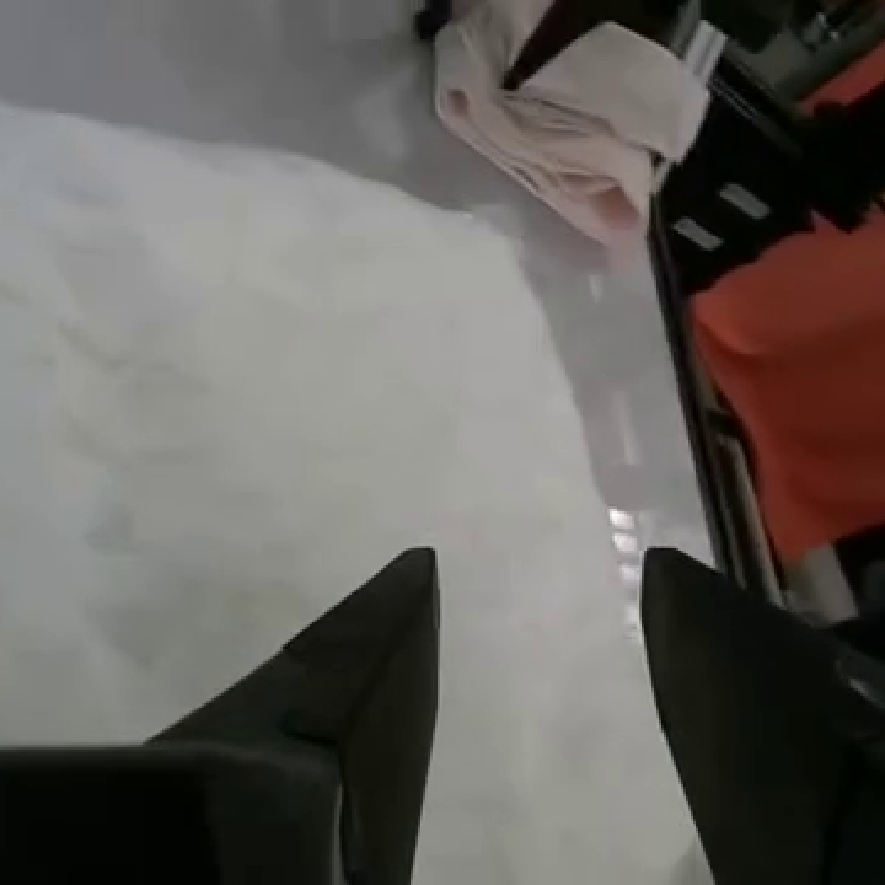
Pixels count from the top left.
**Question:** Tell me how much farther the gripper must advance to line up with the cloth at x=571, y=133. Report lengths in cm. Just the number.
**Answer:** 25.9

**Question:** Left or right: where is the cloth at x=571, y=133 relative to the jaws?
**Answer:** right

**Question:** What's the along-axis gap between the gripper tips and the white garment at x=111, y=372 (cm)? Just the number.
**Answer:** 8.0

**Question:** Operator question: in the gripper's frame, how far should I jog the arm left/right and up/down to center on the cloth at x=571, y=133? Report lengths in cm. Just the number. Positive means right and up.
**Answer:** [3.2, 6.6]

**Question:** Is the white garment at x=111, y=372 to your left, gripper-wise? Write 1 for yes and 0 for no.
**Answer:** 1

